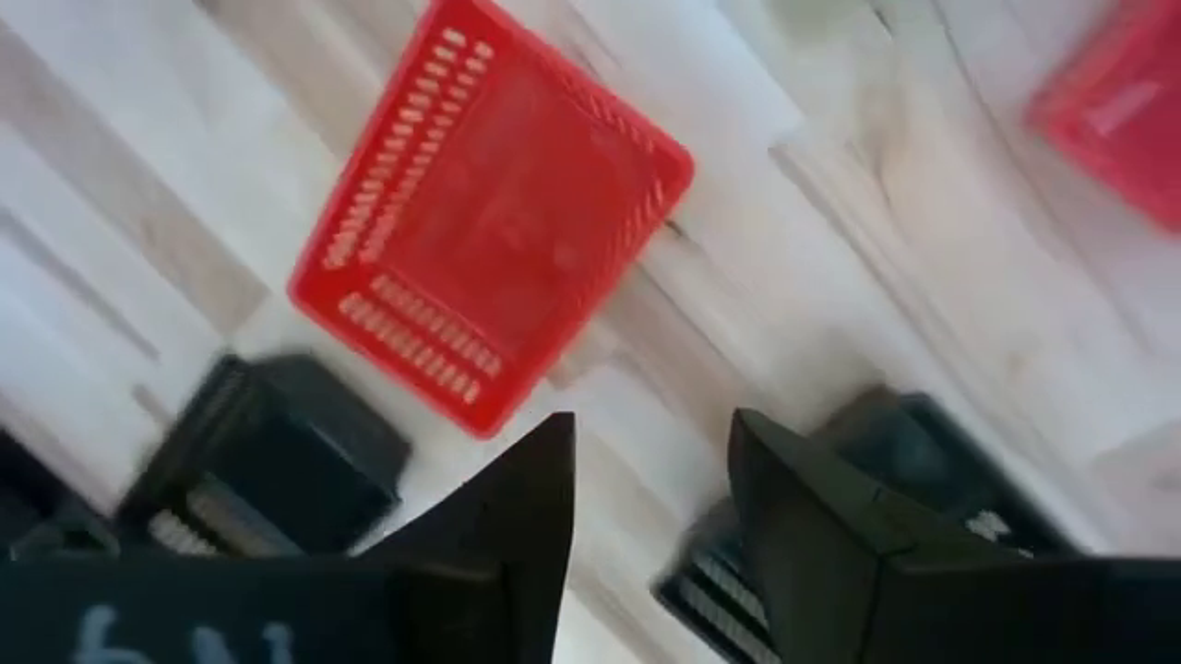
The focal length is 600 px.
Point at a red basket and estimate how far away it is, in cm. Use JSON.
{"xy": [513, 181], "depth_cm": 28.9}
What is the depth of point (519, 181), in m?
0.288
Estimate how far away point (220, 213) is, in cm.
32.1
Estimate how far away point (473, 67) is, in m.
0.252
